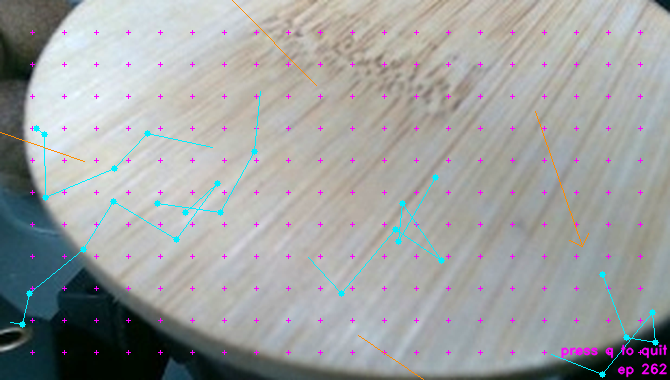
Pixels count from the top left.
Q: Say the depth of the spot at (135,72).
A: Close to 4.2 centimetres.
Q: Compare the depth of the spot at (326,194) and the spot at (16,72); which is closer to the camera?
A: The nearer one is the spot at (326,194).
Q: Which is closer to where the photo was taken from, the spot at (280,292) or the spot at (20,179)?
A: The spot at (280,292) is closer to the camera.
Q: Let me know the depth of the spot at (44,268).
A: That's 12.5 centimetres.
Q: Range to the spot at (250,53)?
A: Around 4.5 centimetres.
